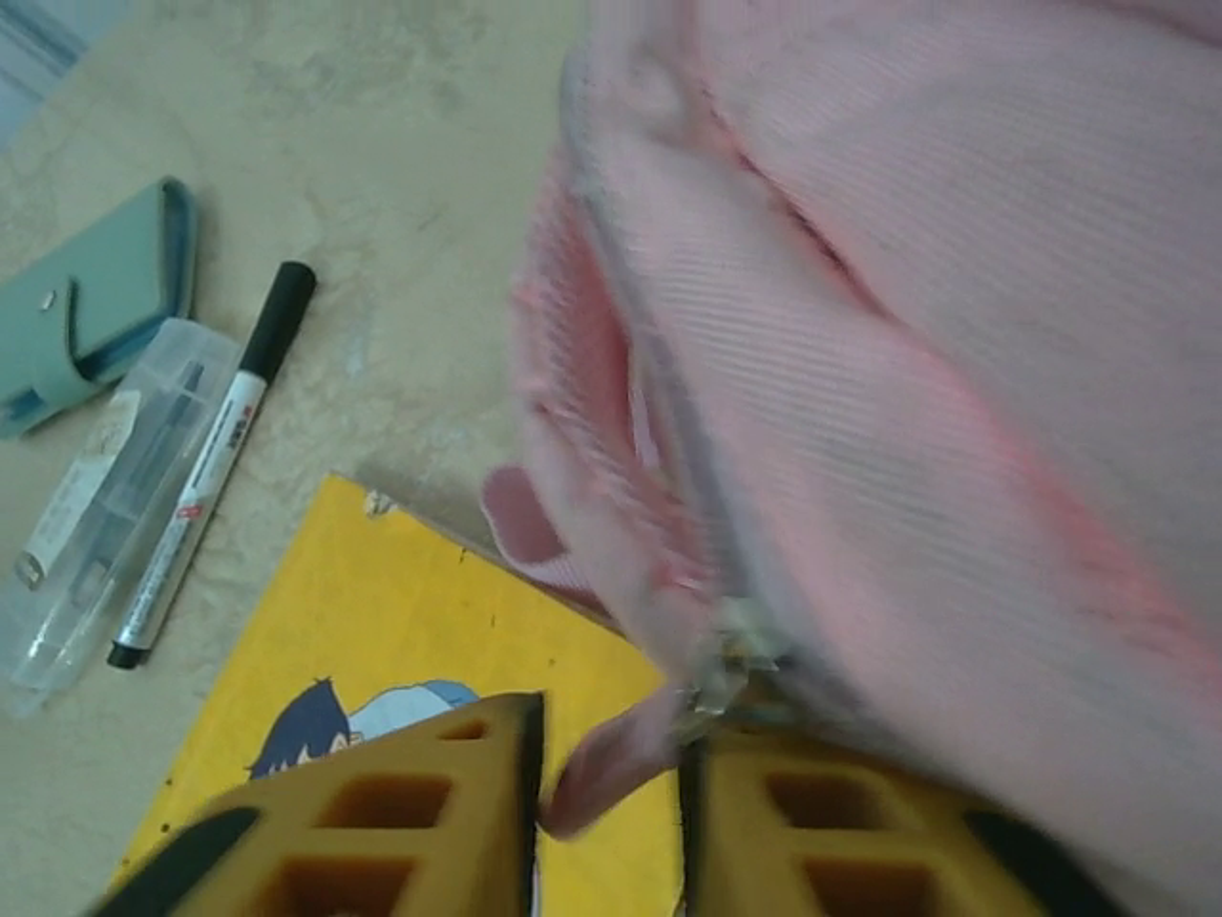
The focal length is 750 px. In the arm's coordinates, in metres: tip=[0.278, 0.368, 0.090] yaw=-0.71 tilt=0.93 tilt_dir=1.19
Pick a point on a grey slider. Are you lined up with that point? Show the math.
Grey slider: pixel (728, 661)
Spot straight below the gripper: (622, 740)
Gap right in the image ≈ 0.018 m
Gap up in the image ≈ 0.006 m
Image right, in the arm's axes = (cos(yaw), sin(yaw)) = (cos(-0.71), sin(-0.71)) = (0.758, -0.652)
Image up, in the arm's axes = (-sin(yaw), cos(yaw)) = (0.652, 0.758)
Move = gap right × image right + gap up × image up = 0.018 × (0.758, -0.652) + 0.006 × (0.652, 0.758) = (0.018, -0.007) m
Target = tip + move = (0.278, 0.368) + (0.018, -0.007) = (0.296, 0.361) m
Distance to move = √(0.018² + (-0.007)²) = 0.019 m
Lined up (within 0.02 m)? 0.019 < 0.02, so yes
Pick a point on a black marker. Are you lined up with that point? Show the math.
Black marker: pixel (210, 478)
Spot straight below the gripper: (622, 740)
Gap right in the image ≈ -0.173 m
Gap up in the image ≈ 0.086 m
Image right, in the arm's axes = (cos(yaw), sin(yaw)) = (cos(-0.71), sin(-0.71)) = (0.758, -0.652)
Image up, in the arm's axes = (-sin(yaw), cos(yaw)) = (0.652, 0.758)
Move = gap right × image right + gap up × image up = -0.173 × (0.758, -0.652) + 0.086 × (0.652, 0.758) = (-0.075, 0.178) m
Target = tip + move = (0.278, 0.368) + (-0.075, 0.178) = (0.203, 0.546) m
Distance to move = √((-0.075)² + 0.178²) = 0.193 m
Lined up (within 0.02 m)? 0.193 ≥ 0.02, so no
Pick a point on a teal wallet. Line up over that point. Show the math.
Teal wallet: pixel (96, 306)
Spot straight below the gripper: (622, 740)
Gap right in the image ≈ -0.241 m
Gap up in the image ≈ 0.164 m
Image right, in the arm's axes = (cos(yaw), sin(yaw)) = (cos(-0.71), sin(-0.71)) = (0.758, -0.652)
Image up, in the arm's axes = (-sin(yaw), cos(yaw)) = (0.652, 0.758)
Move = gap right × image right + gap up × image up = -0.241 × (0.758, -0.652) + 0.164 × (0.652, 0.758) = (-0.076, 0.281) m
Target = tip + move = (0.278, 0.368) + (-0.076, 0.281) = (0.202, 0.649) m
Distance to move = √((-0.076)² + 0.281²) = 0.291 m
Lined up before the move (within 0.02 m)? 0.291 ≥ 0.02, so no
